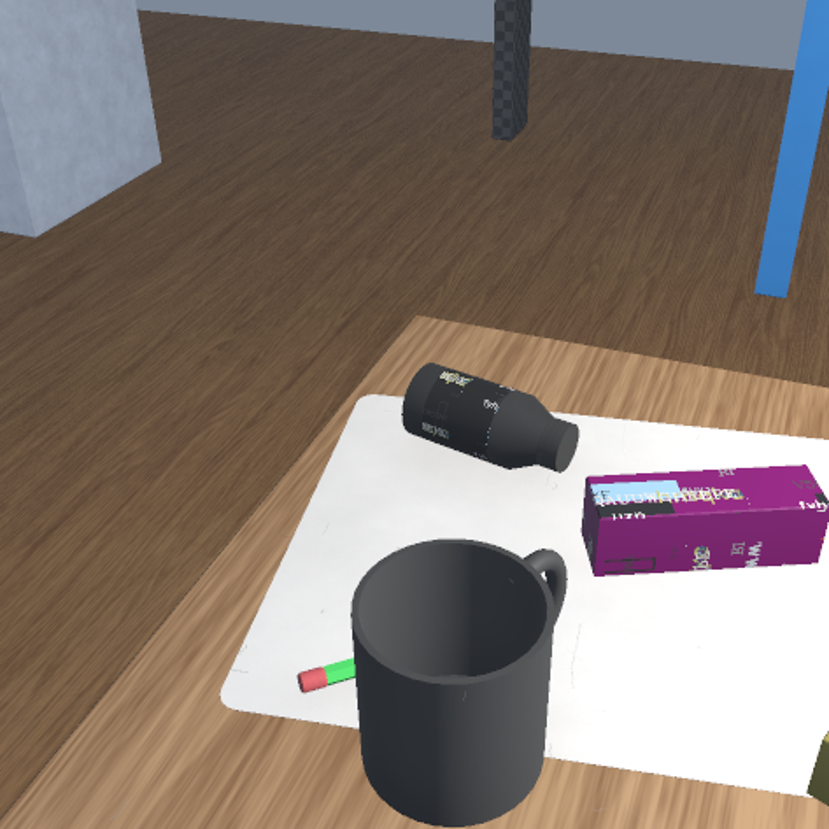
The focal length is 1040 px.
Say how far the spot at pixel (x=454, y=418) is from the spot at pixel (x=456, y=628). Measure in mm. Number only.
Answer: 171
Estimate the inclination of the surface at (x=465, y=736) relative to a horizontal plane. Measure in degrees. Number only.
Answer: 90
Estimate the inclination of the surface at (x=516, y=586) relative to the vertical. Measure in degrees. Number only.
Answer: 0
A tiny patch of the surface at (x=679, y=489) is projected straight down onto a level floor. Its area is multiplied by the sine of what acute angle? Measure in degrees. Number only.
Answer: 90
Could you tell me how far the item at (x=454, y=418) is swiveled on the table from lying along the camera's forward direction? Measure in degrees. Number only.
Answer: 56
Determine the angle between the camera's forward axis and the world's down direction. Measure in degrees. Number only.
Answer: 56
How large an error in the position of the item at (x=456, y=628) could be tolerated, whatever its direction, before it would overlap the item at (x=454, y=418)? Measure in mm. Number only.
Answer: 123
